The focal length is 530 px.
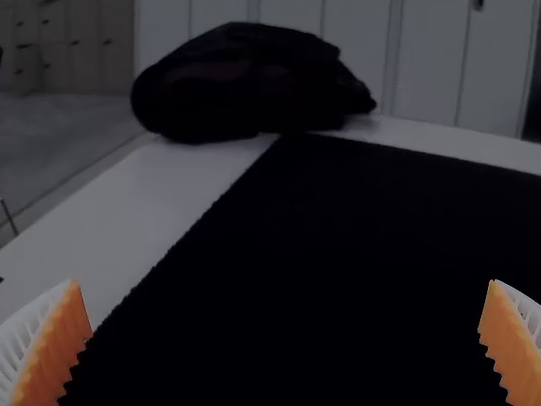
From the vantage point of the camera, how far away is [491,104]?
321.1 cm

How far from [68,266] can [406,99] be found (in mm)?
3203

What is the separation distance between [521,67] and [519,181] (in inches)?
107.57

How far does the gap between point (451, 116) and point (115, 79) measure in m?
2.66

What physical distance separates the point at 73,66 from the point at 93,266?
4.12 metres

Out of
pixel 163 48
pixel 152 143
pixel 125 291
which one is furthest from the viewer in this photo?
pixel 163 48

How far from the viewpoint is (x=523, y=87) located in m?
3.08

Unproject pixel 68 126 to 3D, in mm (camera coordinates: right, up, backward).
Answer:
(-1482, 563, -3518)

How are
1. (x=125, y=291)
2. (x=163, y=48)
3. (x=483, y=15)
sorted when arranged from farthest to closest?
(x=163, y=48) > (x=483, y=15) > (x=125, y=291)

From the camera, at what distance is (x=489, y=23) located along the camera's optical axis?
9.734 feet

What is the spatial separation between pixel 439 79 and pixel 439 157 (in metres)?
2.69

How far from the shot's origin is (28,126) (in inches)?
139.48

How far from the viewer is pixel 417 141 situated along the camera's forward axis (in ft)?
3.13

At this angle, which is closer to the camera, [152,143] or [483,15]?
[152,143]

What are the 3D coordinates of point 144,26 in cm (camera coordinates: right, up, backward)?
(-98.7, 137.4, -373.0)

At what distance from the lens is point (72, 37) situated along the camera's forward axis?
13.108ft

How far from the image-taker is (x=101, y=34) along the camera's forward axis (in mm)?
3911

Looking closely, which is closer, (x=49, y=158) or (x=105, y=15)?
(x=49, y=158)

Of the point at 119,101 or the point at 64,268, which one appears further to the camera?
the point at 119,101

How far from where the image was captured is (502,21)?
9.612 feet

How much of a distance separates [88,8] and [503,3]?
321.3 cm

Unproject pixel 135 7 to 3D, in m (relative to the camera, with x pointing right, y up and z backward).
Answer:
(-1.062, 1.531, -3.684)

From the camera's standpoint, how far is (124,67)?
156.96 inches
